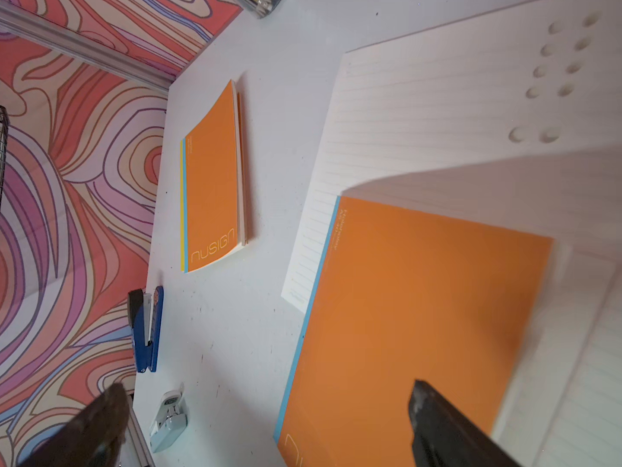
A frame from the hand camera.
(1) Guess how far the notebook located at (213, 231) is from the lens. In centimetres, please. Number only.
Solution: 38.4
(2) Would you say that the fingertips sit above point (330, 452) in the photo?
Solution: yes
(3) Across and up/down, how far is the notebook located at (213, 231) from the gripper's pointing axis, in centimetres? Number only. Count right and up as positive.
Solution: (-8.1, -8.1)
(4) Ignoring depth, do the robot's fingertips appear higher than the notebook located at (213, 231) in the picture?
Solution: no
